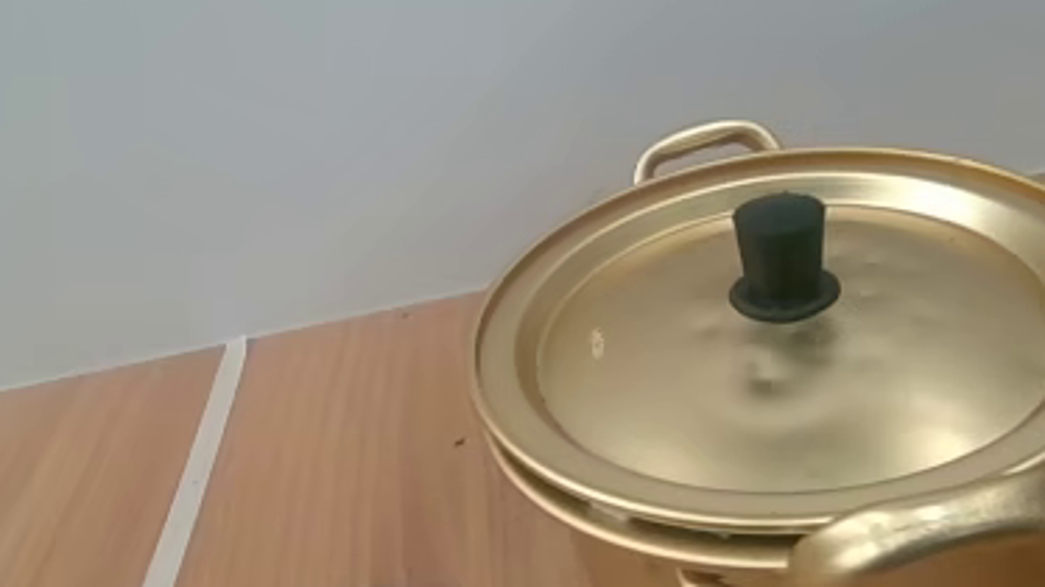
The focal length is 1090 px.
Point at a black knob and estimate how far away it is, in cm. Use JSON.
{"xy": [783, 258], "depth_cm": 26.6}
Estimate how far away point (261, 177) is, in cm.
46.6
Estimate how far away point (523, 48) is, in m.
0.44
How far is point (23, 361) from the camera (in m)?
0.51
